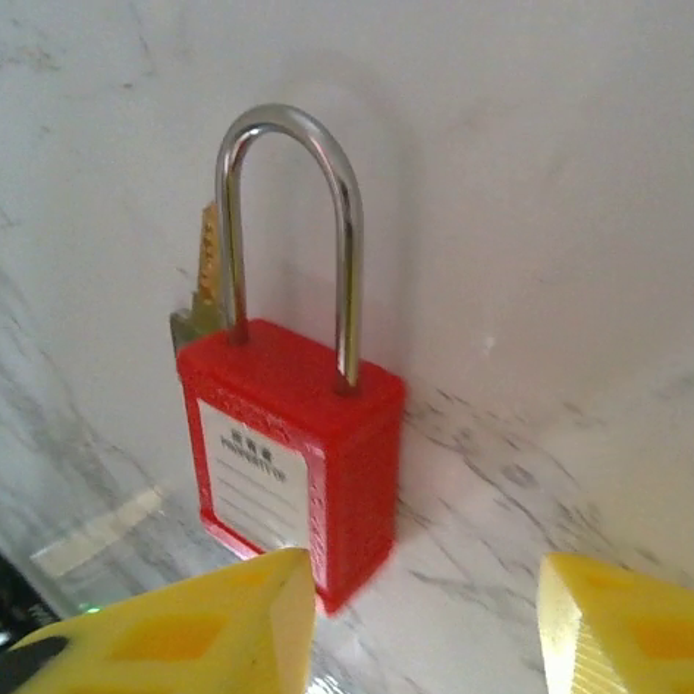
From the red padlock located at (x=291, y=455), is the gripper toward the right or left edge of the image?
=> Right.
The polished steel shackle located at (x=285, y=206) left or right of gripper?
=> Left.
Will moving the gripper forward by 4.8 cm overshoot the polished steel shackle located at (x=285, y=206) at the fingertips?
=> Yes.
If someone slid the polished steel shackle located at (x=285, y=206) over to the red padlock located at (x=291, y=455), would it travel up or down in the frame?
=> Down.
